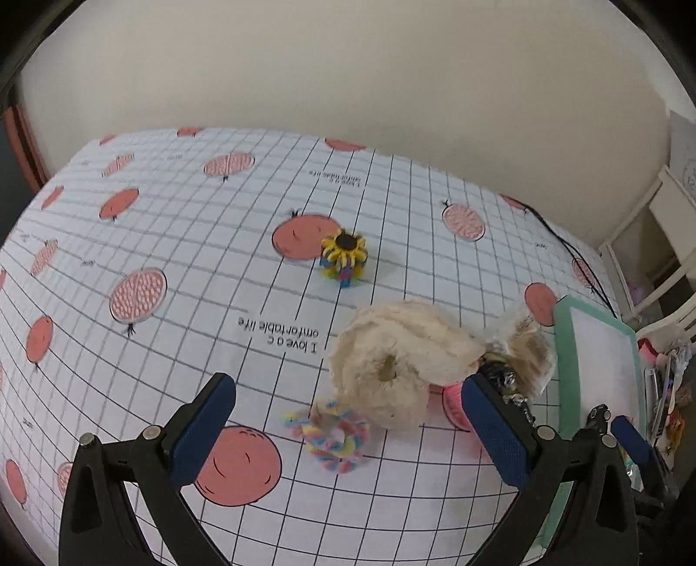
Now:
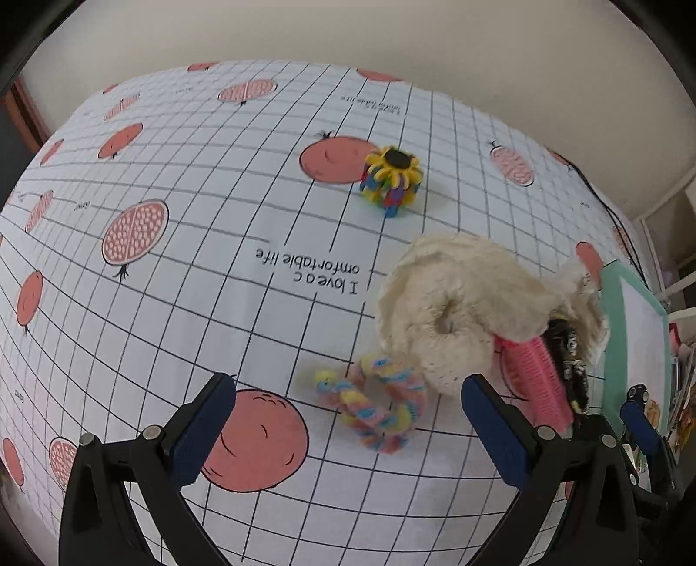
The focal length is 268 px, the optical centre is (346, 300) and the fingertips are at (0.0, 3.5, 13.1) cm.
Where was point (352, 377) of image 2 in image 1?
[312, 416]
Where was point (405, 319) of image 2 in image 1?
[354, 371]
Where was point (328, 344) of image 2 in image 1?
[295, 392]
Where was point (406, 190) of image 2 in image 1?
[354, 267]
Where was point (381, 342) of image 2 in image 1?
[334, 389]
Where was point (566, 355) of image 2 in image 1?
[504, 391]
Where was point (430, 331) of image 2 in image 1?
[374, 380]
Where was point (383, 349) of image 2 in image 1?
[336, 394]
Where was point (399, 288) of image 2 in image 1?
[347, 347]
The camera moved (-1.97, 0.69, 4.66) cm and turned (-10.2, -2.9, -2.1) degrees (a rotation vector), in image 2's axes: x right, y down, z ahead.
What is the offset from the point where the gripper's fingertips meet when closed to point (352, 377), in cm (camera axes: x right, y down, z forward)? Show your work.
In image 1: (312, 416)
Lens distortion: too large to triangulate
Estimated depth ≈ 13.5 cm
Right of the camera = (x − centre x) × depth ÷ focal length = (352 − 346) × 13.5 ÷ 268 = 0.3 cm
Down from the camera = (y − centre y) × depth ÷ focal length = (377 − 300) × 13.5 ÷ 268 = 3.9 cm
From the fingertips = (right, down, depth) − fingertips = (0.3, 3.9, 13.5) − (0.0, 3.5, 13.1) = (0.3, 0.4, 0.4) cm
Would the fingertips close on that exact spot? yes
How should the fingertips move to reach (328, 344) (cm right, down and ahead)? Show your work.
In image 1: (295, 392)
Lens distortion: too large to triangulate
Estimated depth ≈ 15.1 cm
Right of the camera = (x − centre x) × depth ÷ focal length = (328 − 346) × 15.1 ÷ 268 = -1.0 cm
Down from the camera = (y − centre y) × depth ÷ focal length = (344 − 300) × 15.1 ÷ 268 = 2.5 cm
From the fingertips = (right, down, depth) − fingertips = (-1.0, 2.5, 15.1) − (0.0, 3.5, 13.1) = (-1.0, -1.0, 2.0) cm
Would the fingertips close on that exact spot? no
